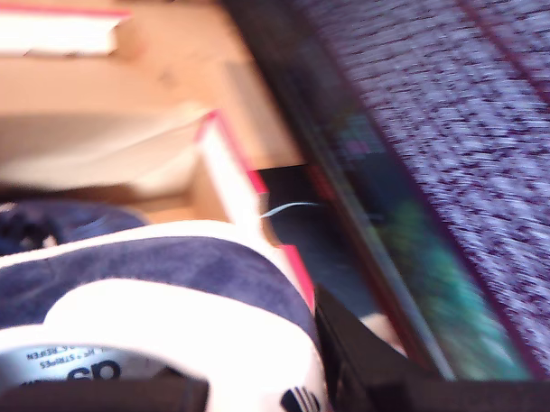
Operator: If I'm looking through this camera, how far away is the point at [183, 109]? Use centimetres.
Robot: 31.3 centimetres.
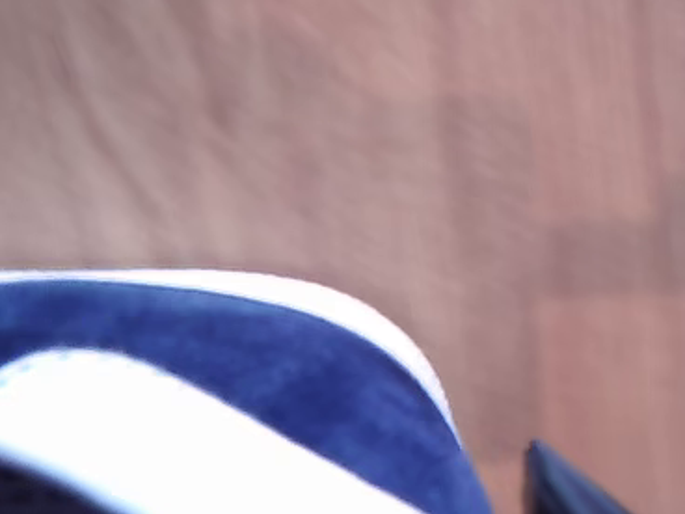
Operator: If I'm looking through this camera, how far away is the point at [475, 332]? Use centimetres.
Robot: 15.7 centimetres.
